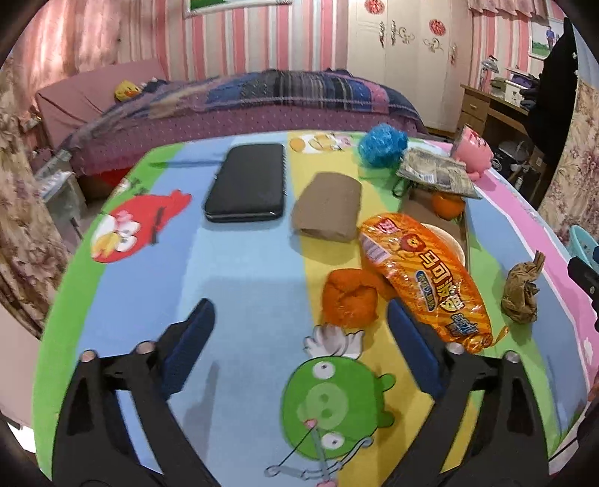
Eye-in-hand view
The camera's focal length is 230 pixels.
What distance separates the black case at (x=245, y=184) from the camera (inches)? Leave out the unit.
9.2

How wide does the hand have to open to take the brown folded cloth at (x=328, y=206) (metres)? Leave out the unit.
0.054

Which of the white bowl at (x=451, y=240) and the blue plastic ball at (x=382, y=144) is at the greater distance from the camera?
blue plastic ball

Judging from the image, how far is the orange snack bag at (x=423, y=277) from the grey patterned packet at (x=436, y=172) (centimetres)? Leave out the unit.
15.6

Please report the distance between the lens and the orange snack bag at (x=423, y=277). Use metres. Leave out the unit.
0.138

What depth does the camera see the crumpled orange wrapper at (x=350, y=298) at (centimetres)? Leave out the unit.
13.0

